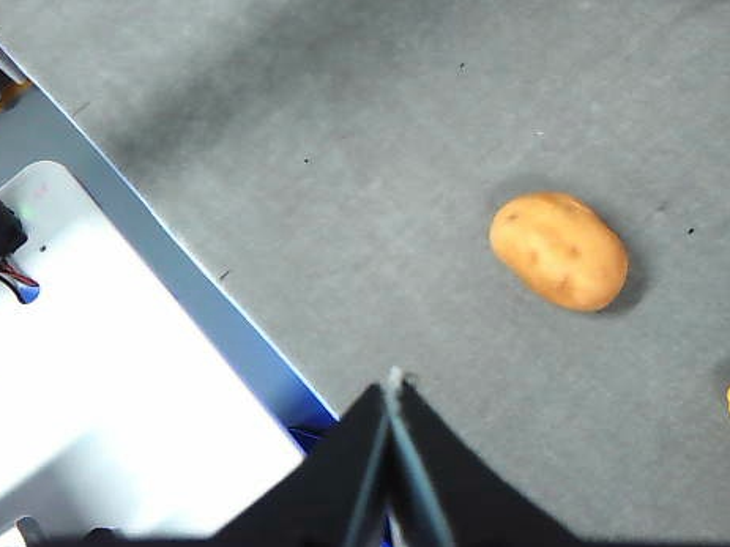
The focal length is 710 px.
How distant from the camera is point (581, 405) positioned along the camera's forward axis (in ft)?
1.44

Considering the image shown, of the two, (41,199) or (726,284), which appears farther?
(41,199)

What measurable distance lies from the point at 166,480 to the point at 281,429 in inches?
3.25

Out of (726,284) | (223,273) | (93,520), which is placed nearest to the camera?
(726,284)

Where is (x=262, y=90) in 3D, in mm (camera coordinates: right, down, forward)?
(-84, -151, 586)

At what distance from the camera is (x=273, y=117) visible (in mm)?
574

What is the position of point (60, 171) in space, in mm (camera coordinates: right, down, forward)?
(-251, -85, 600)

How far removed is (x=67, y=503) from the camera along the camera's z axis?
0.49 m

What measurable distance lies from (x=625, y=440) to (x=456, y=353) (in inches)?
4.55

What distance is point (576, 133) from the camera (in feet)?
1.67

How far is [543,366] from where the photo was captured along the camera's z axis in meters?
0.45

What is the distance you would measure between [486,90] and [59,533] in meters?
0.43

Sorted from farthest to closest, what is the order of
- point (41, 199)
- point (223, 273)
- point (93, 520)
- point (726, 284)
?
point (41, 199) > point (223, 273) > point (93, 520) > point (726, 284)

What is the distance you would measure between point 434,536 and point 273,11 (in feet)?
1.96

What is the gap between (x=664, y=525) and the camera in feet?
1.32

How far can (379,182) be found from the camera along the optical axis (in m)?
0.53

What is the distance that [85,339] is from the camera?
53.3 cm

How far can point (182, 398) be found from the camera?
0.50 metres

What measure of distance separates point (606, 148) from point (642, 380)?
16.8 centimetres

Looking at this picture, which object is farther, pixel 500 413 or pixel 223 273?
pixel 223 273

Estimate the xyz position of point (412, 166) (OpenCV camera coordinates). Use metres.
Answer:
(0.035, -0.080, 0.529)

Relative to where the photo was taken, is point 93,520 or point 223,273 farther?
point 223,273

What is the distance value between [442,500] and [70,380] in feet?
1.61
